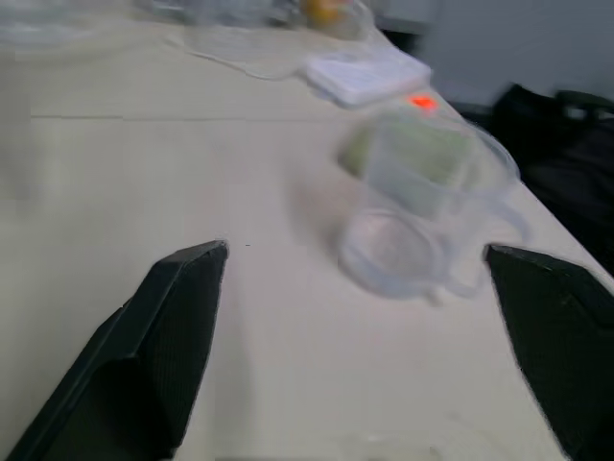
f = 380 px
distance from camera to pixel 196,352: 8 cm
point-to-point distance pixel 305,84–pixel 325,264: 29 cm
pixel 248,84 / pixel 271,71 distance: 5 cm
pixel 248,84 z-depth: 46 cm
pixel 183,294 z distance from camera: 7 cm
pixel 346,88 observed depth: 49 cm
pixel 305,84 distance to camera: 48 cm
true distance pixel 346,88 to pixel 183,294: 47 cm
